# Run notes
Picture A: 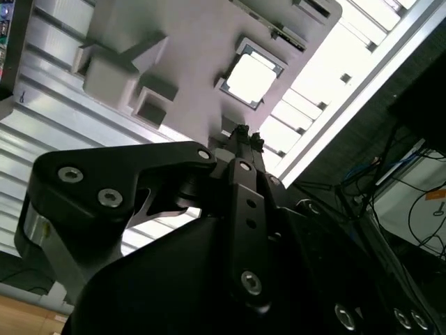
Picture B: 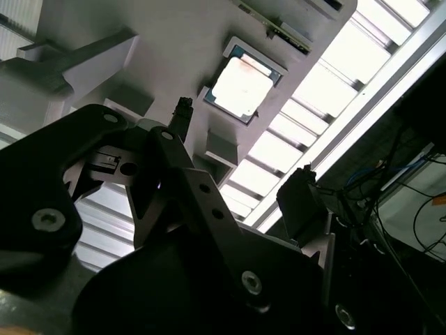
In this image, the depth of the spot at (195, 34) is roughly 23.1 cm.
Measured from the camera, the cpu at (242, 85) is 23.9 cm away.
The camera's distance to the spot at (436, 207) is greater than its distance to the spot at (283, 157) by 94.3 cm.
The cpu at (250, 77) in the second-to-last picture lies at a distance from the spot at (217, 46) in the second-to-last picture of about 4.8 cm.
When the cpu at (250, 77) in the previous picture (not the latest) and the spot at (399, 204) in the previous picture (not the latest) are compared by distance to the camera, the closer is the cpu at (250, 77) in the previous picture (not the latest).
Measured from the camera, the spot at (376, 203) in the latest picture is 124.7 cm away.
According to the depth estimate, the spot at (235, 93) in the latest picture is 24.3 cm from the camera.
